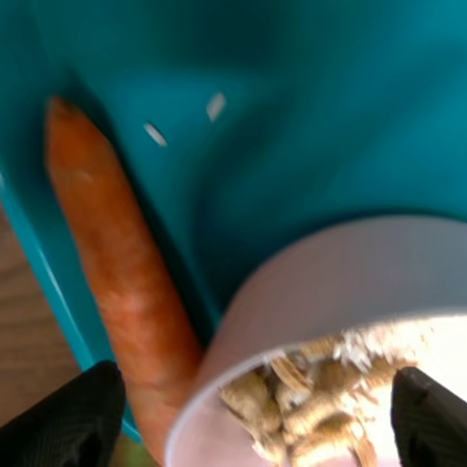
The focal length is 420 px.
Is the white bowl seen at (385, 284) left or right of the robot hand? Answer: right
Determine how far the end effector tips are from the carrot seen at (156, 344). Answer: 37mm
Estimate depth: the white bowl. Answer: 89mm
